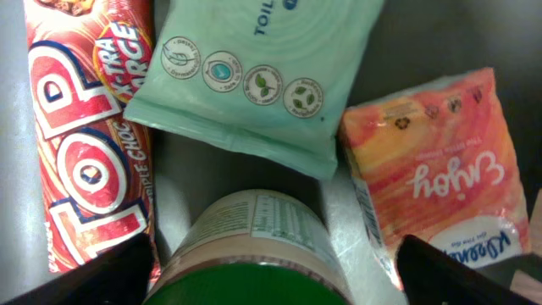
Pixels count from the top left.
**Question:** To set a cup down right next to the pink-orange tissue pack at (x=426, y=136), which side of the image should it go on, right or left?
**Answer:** Right

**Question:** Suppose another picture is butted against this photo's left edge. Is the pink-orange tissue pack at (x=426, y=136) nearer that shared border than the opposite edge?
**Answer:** No

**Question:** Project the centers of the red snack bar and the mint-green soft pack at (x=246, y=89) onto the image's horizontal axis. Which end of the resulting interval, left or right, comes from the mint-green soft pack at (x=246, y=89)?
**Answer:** Right

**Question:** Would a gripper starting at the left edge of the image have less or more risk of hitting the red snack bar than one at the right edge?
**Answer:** More

